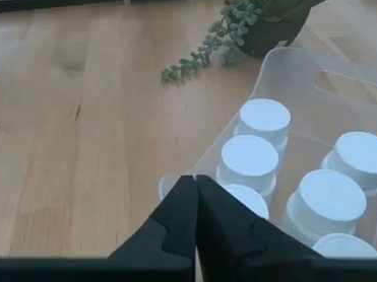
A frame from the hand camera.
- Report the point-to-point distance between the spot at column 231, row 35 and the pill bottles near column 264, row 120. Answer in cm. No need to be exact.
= 19
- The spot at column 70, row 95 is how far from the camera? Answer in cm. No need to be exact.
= 38
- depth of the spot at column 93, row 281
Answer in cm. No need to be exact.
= 3
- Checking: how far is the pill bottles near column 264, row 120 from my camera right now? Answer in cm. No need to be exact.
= 24
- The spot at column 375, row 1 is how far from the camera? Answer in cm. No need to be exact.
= 54
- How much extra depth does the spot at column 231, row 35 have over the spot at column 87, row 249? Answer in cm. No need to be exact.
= 15
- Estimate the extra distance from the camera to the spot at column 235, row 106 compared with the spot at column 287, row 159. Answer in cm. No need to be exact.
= 5
